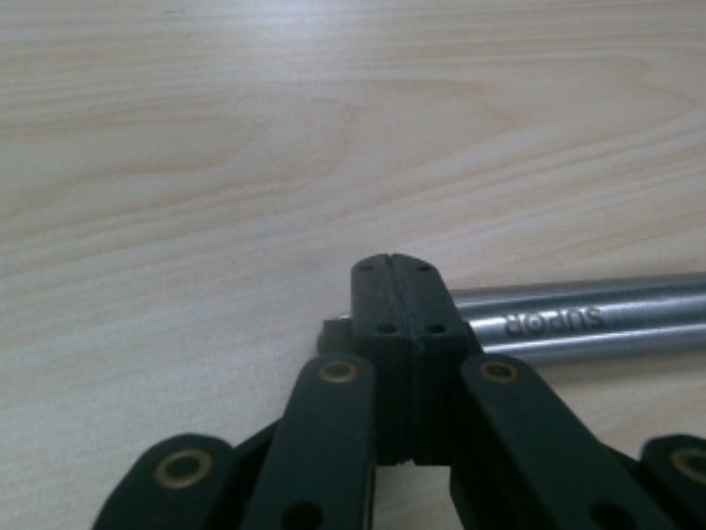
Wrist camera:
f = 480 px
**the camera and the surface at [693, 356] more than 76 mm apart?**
Yes.

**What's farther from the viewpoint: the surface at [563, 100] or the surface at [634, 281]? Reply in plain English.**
When the surface at [563, 100] and the surface at [634, 281] are compared by camera distance, the farther is the surface at [563, 100].

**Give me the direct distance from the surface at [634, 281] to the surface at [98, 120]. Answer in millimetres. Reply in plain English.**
The straight-line distance between the surface at [634, 281] and the surface at [98, 120] is 156 mm.

